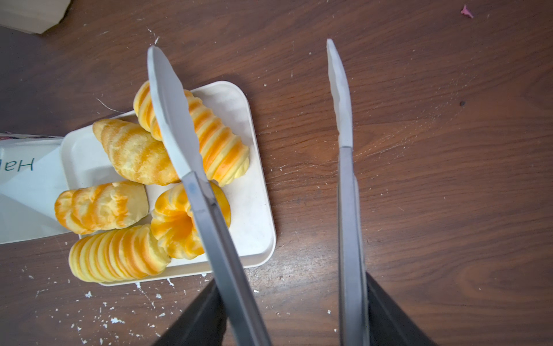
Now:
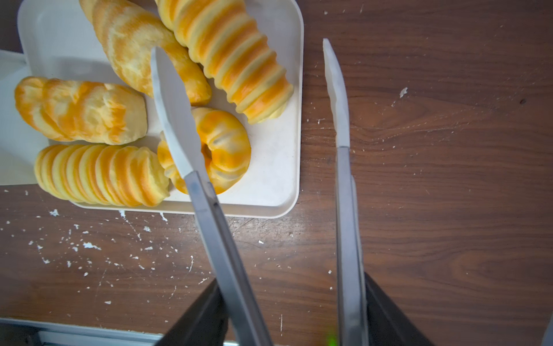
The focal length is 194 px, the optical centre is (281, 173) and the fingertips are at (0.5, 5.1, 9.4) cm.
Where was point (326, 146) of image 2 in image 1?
[293, 188]
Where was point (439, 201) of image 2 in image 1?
[417, 216]
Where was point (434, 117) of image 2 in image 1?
[381, 139]
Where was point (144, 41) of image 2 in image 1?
[133, 147]
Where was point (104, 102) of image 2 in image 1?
[111, 197]
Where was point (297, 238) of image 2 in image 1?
[288, 280]
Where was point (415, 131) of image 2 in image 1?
[368, 156]
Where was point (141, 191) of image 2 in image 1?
[144, 263]
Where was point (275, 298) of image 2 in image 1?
out of view
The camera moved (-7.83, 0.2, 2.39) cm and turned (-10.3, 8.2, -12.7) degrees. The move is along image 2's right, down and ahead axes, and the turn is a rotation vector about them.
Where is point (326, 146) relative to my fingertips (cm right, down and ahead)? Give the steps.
Match in image 1: (293, 188)
Lens distortion: small
Without the rotation = (293, 188) rotated by (10.3, -8.2, 12.7) degrees = (266, 152)
Shift in x = 266 − 326 = -60 px
Pixels from centre = 266 − 281 = -15 px
Depth = (focal length × move right − pixels from centre × move ahead) / shift = (194 × (-7.83) − (-15) × 2.39) / (-60) = (-1519.02 − (-35.85)) / (-60) = -1483.17 / (-60) = 24.7 cm
Right of the camera ≈ 5.8 cm
Down from the camera ≈ -3.2 cm
Offset = (right, down, depth) − fingertips = (5.8, -3.2, 24.7) − (0.5, 5.1, 9.4) = (5.3, -8.3, 15.3) cm
Would closing now pinch that exact spot? no
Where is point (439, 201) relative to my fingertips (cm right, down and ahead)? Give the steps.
Match in image 1: (417, 216)
Lens distortion: small
Without the rotation = (417, 216) rotated by (10.3, -8.2, 12.7) degrees = (368, 201)
Shift in x = 368 − 439 = -71 px
Pixels from centre = 368 − 281 = 87 px
Depth = (focal length × move right − pixels from centre × move ahead) / shift = (194 × (-7.83) − 87 × 2.39) / (-71) = (-1519.02 − 207.93) / (-71) = -1726.95 / (-71) = 24.3 cm
Right of the camera ≈ 19.8 cm
Down from the camera ≈ 3.3 cm
Offset = (right, down, depth) − fingertips = (19.8, 3.3, 24.3) − (0.5, 5.1, 9.4) = (19.3, -1.8, 14.9) cm
Would closing now pinch that exact spot? no
